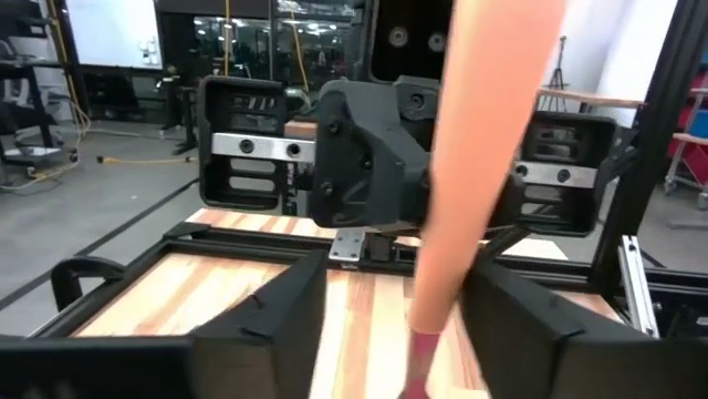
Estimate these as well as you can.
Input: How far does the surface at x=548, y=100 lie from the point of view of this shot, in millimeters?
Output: 3862 millimeters
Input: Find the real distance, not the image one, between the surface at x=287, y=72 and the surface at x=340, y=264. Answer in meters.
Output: 4.200 meters
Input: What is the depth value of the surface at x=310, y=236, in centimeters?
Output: 66.5 centimeters
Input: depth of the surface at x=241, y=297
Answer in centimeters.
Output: 51.1 centimeters
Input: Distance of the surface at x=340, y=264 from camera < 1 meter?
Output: yes
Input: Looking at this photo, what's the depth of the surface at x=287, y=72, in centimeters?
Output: 435.0 centimeters
